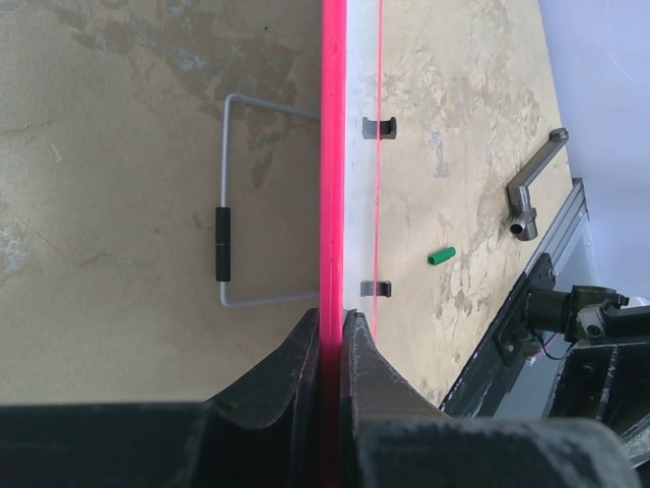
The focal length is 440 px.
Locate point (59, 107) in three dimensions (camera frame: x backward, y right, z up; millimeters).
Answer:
(-257, -149, 77)

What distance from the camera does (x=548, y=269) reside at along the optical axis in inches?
27.70

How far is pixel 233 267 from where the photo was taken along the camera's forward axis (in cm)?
33.5

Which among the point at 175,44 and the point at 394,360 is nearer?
the point at 175,44

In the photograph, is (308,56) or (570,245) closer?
(308,56)

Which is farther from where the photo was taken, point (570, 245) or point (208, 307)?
point (570, 245)

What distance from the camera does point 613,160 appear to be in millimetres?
722

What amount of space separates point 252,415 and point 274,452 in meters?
0.02

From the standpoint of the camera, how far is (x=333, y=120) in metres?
0.11

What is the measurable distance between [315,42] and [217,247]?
192 millimetres

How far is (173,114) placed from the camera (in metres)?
0.30

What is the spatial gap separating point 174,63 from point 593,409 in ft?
1.01

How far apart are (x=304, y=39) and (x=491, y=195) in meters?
0.34

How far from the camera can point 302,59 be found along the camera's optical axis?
1.189ft

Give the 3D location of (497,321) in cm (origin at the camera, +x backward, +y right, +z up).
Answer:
(-61.3, 25.0, -11.3)

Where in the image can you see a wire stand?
(225, 244)

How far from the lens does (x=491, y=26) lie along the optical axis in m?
0.55

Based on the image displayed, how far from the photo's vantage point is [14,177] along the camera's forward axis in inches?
9.68
